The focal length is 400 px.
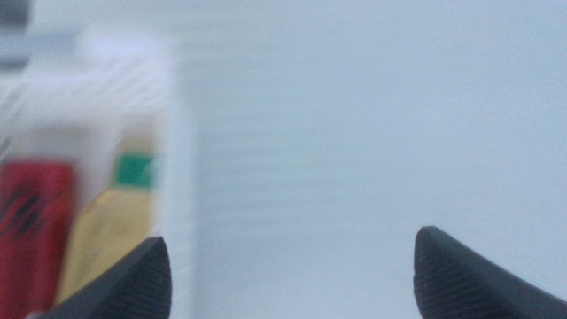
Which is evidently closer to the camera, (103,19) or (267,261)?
(267,261)

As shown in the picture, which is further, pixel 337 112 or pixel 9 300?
pixel 337 112

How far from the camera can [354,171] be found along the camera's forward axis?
1.234 feet

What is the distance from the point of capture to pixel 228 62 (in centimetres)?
39.9

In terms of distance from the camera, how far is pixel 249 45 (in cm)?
40.2

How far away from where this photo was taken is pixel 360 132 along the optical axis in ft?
1.257

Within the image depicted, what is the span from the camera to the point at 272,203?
0.372 metres

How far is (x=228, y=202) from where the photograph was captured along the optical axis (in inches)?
14.69

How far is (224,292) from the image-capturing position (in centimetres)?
35.7

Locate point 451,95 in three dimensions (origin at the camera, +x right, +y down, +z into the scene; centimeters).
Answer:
(15.7, -6.4, 38.7)

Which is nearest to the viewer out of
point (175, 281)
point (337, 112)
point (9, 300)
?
point (9, 300)

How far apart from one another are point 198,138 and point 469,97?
263 mm

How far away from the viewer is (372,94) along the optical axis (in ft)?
1.278

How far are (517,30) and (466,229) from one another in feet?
0.673

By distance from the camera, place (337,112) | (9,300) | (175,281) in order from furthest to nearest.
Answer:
(337,112) > (175,281) > (9,300)

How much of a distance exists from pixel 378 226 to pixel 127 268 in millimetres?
297

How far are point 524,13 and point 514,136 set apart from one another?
12.8cm

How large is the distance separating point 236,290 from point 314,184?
118 millimetres

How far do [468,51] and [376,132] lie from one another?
0.401 ft

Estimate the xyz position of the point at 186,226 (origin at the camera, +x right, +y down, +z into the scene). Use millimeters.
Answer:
(-92, 59, 365)

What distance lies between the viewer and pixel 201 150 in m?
0.383

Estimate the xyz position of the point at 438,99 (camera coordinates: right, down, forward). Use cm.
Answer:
(14.5, -6.0, 38.7)
